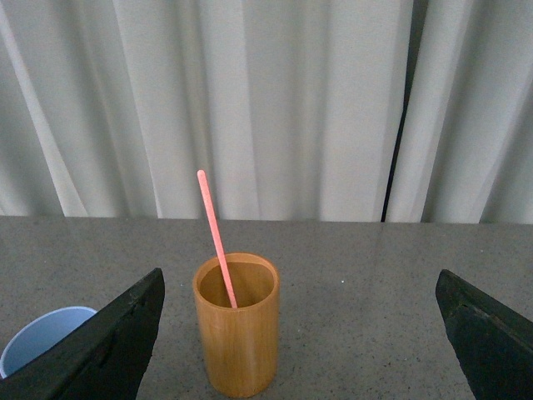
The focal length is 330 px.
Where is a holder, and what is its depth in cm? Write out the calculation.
Location: (238, 329)
Opposite edges: (199, 325), (277, 325)
Size in the image = 277 - 199 = 78 px
Physical size: about 7.2 cm
Depth = focal length * physical size / size in the image = 330 * 7.2 / 78 = 30.5 cm
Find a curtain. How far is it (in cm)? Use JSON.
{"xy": [401, 125], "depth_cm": 55.8}
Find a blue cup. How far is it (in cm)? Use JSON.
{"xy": [37, 337], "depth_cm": 29.7}
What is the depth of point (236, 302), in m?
0.34
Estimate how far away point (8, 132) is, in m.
0.59
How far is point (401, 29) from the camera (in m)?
0.46
